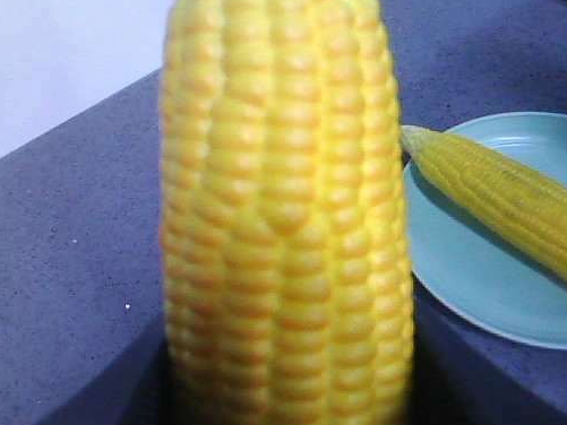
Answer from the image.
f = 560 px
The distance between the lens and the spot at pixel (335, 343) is 9.0 cm.
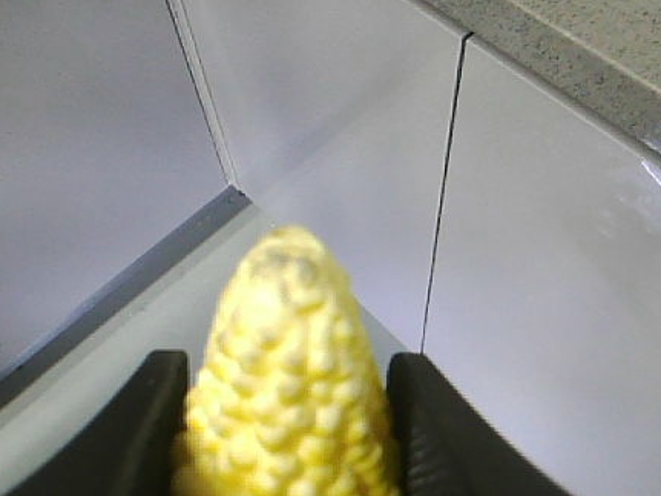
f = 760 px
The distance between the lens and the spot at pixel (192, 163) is 114.7 cm.
